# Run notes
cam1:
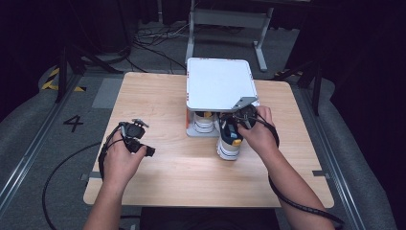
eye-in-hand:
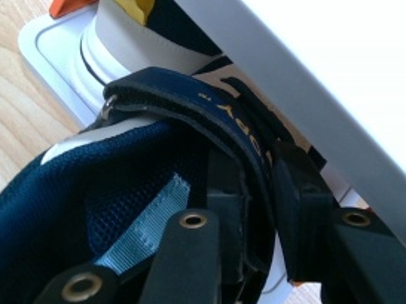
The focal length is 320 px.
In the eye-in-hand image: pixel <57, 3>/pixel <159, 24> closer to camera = Pixel <159, 24>
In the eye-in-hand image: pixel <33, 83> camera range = 21.6 cm
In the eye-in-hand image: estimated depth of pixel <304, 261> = 7.7 cm
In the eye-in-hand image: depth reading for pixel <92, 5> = 23.5 cm
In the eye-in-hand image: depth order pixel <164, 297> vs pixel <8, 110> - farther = Pixel <8, 110>
